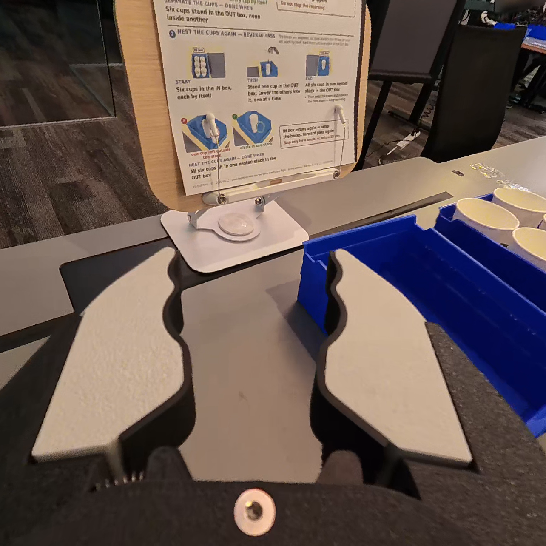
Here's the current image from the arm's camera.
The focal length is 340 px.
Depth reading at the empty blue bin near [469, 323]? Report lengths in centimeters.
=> 48.7
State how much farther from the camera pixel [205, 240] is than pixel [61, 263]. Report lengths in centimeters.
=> 8.4
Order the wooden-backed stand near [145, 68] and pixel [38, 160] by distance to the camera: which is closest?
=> wooden-backed stand near [145, 68]
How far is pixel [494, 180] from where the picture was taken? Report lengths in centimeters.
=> 102.9
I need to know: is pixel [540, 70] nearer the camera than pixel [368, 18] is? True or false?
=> false
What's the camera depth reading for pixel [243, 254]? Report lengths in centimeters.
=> 54.6
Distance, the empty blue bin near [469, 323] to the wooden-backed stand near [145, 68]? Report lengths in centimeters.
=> 50.4
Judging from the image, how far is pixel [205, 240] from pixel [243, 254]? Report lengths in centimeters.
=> 6.9
